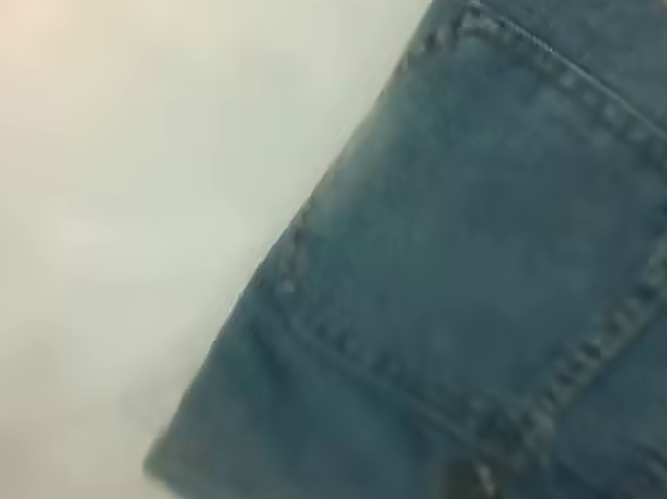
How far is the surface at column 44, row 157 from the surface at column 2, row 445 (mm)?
~111 millimeters
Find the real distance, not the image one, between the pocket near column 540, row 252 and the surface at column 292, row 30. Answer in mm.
~115 millimeters
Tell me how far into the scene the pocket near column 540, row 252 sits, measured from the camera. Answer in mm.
~308 millimeters
